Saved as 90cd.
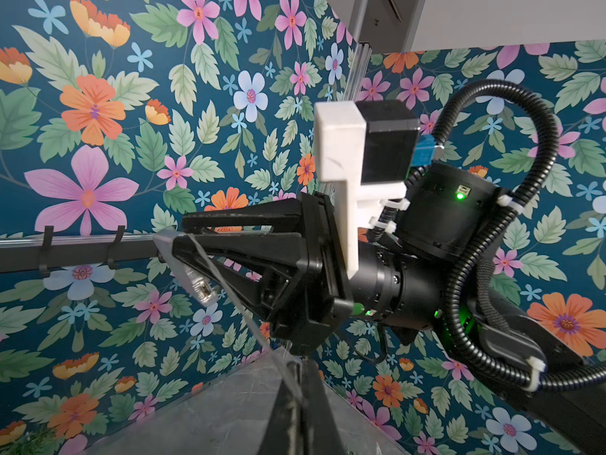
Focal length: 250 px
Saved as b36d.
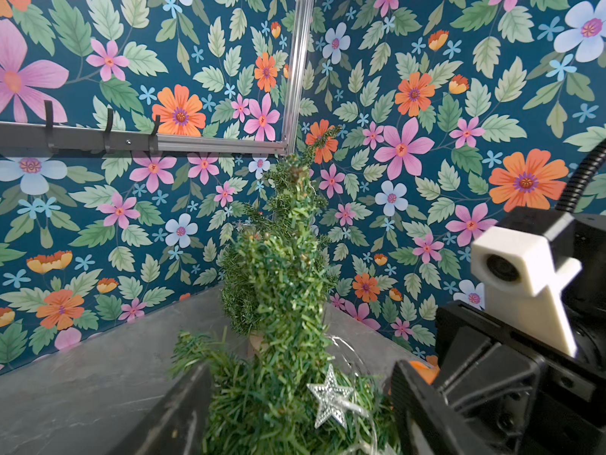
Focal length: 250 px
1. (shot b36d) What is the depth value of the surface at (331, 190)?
approx. 81.0 centimetres
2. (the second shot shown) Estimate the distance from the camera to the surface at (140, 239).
approx. 59.7 centimetres
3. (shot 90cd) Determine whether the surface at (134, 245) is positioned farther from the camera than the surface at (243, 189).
no
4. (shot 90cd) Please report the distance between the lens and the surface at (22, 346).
approx. 39.2 centimetres
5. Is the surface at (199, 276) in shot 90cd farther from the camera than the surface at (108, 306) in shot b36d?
no
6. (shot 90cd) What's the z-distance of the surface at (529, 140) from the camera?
approx. 52.9 centimetres
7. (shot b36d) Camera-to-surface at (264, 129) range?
approx. 77.0 centimetres
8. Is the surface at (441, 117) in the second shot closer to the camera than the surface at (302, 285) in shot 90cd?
no
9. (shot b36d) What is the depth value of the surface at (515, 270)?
approx. 14.3 centimetres
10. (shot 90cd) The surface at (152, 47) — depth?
approx. 38.1 centimetres
